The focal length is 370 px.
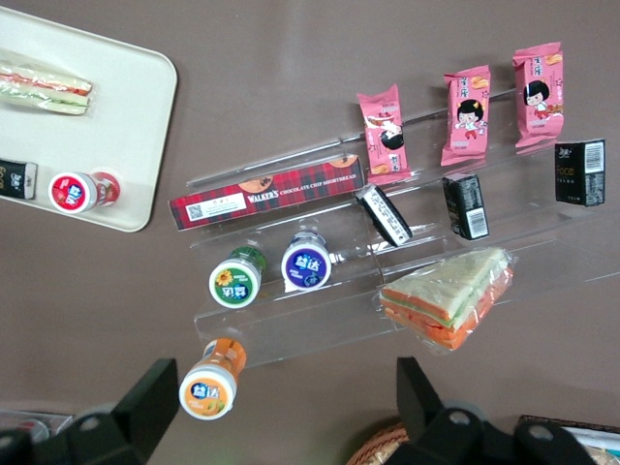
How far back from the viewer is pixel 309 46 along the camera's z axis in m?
0.526

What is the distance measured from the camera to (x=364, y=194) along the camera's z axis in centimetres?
42.0

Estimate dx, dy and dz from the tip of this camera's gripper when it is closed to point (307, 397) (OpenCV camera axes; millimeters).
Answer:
(-2, 225, 475)

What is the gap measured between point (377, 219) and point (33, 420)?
673 mm

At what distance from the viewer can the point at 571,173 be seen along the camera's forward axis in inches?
17.01

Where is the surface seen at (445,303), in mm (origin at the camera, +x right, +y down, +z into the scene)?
(116, 63, 331)

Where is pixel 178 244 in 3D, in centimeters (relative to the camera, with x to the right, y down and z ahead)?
(-21.1, 1.8, 58.0)

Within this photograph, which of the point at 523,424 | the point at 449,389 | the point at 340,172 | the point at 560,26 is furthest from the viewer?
the point at 449,389

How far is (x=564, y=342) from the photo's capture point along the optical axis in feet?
1.989

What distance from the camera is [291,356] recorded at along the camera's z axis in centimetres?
45.5

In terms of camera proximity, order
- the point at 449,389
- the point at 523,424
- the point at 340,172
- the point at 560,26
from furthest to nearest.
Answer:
the point at 449,389
the point at 560,26
the point at 340,172
the point at 523,424

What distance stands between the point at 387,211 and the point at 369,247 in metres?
0.150

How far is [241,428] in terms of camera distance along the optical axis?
64.3cm

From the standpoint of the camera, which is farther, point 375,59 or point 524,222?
point 524,222

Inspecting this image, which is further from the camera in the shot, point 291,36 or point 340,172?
point 291,36

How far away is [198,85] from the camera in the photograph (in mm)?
536

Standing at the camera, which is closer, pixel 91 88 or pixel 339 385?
pixel 91 88

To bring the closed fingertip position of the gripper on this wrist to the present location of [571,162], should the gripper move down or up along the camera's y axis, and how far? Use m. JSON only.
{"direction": "up", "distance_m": 0.136}

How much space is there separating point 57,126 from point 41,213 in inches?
5.42

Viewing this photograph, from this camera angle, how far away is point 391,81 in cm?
53.4

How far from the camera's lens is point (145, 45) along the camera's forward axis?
526 millimetres

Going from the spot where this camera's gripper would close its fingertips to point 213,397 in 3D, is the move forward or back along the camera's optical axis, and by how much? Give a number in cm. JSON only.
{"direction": "forward", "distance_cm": 21.6}

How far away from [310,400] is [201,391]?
1.011ft

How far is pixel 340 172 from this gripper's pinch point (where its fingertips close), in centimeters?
32.0

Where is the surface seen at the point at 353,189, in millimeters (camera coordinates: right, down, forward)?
(47, -53, 451)

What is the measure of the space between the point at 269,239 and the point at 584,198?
1.291 feet

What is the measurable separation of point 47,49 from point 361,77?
0.448m
